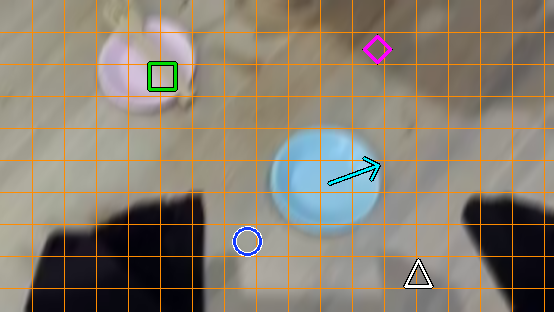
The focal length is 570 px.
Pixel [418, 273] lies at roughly 42 cm from the camera.
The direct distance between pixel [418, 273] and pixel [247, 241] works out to 12 cm.
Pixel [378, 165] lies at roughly 45 cm from the camera.
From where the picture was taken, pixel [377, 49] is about 48 cm away.
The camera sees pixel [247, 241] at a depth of 42 cm.
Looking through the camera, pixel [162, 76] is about 45 cm away.
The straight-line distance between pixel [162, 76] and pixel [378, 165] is 18 cm.
